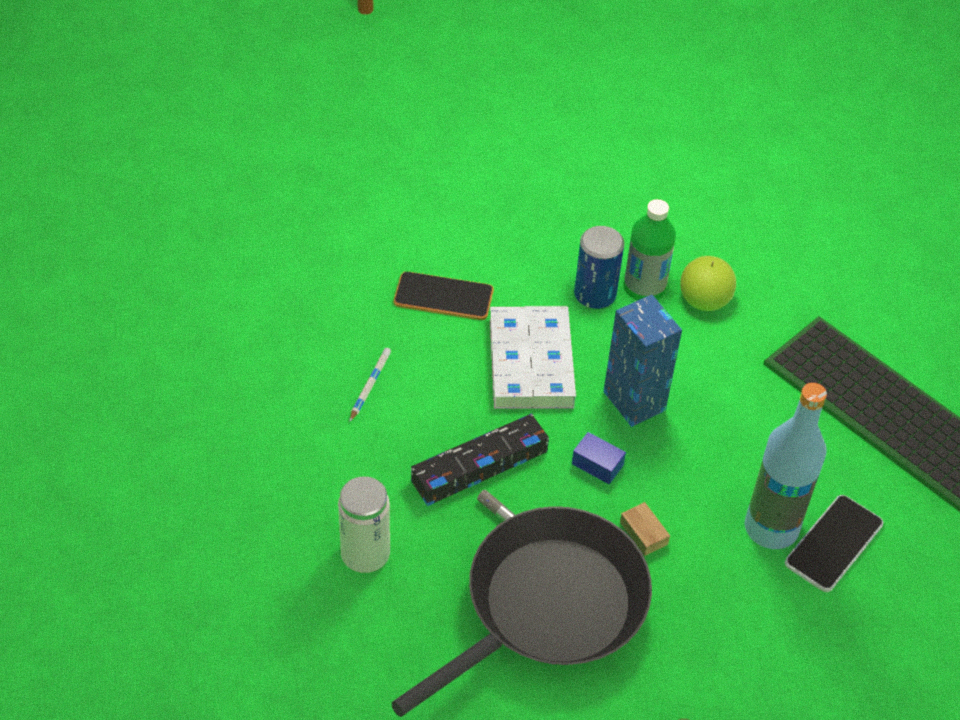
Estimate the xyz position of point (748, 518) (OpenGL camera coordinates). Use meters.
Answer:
(0.368, -0.217, -2.232)

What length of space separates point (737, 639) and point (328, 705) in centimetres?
54.1

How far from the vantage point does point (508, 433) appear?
229.4 centimetres

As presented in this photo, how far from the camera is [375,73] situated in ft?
9.236

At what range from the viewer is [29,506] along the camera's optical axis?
2.233 metres

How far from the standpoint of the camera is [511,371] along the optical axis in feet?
7.790

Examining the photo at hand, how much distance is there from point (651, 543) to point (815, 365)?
42.0cm

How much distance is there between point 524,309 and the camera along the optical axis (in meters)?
2.450

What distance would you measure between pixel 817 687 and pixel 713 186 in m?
0.909

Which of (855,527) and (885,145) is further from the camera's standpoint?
(885,145)

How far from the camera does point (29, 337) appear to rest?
242.0cm

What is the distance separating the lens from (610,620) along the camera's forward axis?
7.048 ft

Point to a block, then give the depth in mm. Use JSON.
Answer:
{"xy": [644, 528], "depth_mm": 2218}

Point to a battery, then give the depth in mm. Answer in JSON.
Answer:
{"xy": [494, 505], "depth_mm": 2240}

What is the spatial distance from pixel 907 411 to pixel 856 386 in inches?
3.20

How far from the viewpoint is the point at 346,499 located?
208.9cm

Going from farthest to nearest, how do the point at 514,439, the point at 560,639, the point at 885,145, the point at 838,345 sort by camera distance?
1. the point at 885,145
2. the point at 838,345
3. the point at 514,439
4. the point at 560,639

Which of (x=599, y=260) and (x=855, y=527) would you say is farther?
(x=599, y=260)

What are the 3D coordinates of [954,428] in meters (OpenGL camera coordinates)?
(0.686, -0.099, -2.355)
